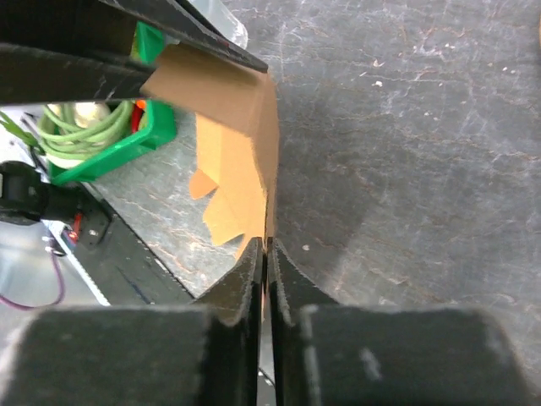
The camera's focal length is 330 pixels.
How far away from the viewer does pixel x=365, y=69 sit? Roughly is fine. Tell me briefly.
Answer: From the viewpoint of this photo, pixel x=365, y=69 is 38 centimetres away.
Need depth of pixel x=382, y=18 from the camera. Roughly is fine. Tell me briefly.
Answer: Pixel x=382, y=18 appears at a camera distance of 38 centimetres.
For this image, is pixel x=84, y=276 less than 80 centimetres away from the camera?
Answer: yes
